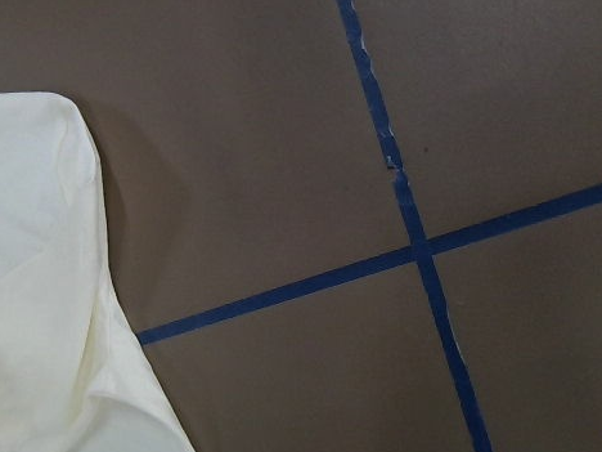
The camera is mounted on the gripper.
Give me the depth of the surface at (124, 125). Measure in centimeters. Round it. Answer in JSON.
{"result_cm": 44}
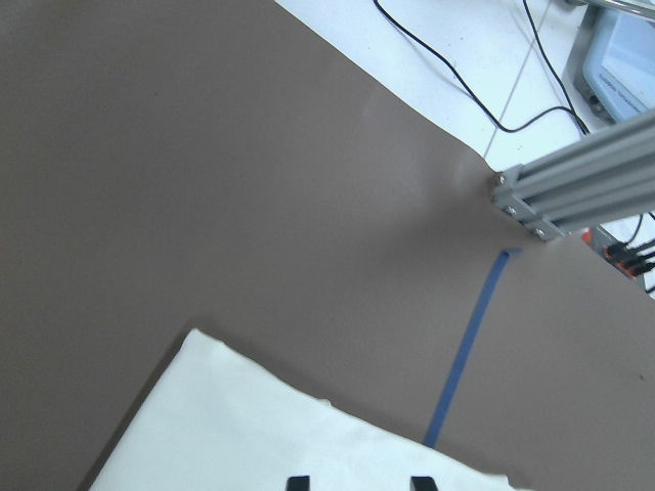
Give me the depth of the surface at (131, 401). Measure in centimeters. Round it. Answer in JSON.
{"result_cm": 26}
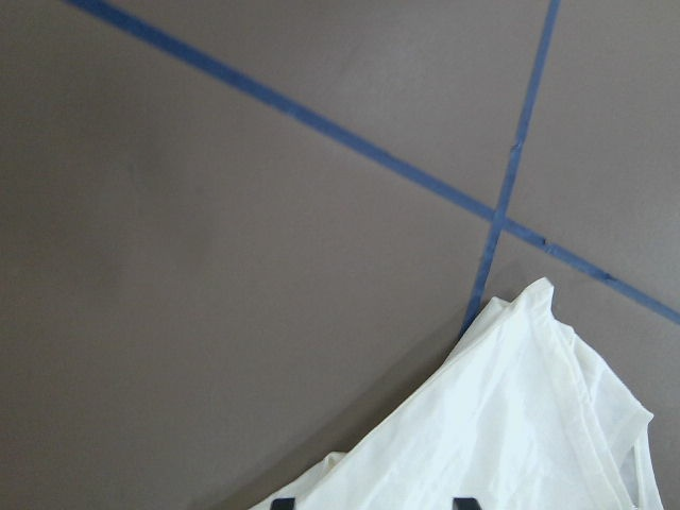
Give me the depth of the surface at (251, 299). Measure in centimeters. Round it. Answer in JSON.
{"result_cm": 27}
